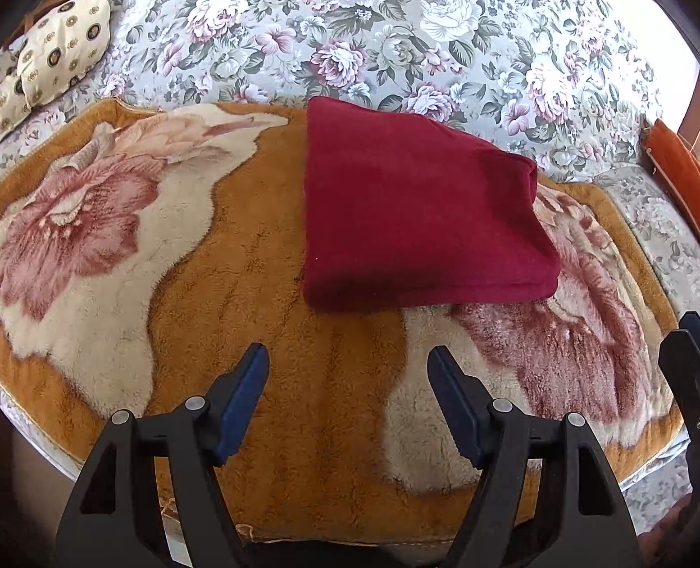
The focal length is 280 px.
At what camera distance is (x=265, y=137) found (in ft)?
0.91

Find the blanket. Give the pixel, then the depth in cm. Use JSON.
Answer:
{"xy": [283, 268], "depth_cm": 16.7}

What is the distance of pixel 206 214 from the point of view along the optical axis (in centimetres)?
18.3

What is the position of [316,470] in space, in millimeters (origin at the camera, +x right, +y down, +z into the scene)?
(-15, 87, 107)

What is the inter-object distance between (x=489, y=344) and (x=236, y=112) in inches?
16.48

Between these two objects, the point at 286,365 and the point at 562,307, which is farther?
the point at 562,307

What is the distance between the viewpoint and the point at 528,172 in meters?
0.17

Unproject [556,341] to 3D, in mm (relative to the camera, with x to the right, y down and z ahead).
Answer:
(158, 44, 166)

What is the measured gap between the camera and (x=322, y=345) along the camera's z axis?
0.464ft

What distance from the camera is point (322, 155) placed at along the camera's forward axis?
186mm

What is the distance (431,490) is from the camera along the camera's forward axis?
0.11m

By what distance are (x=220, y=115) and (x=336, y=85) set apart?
176 mm

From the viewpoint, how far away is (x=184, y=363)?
0.403 ft

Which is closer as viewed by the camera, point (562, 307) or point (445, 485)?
point (445, 485)

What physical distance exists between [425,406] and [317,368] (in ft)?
0.20

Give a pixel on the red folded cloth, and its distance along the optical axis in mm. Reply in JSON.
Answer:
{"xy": [418, 205], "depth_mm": 158}

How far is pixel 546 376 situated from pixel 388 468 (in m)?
0.12

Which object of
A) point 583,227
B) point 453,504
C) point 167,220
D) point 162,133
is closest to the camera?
point 453,504

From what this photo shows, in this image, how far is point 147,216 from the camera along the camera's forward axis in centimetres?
17.0
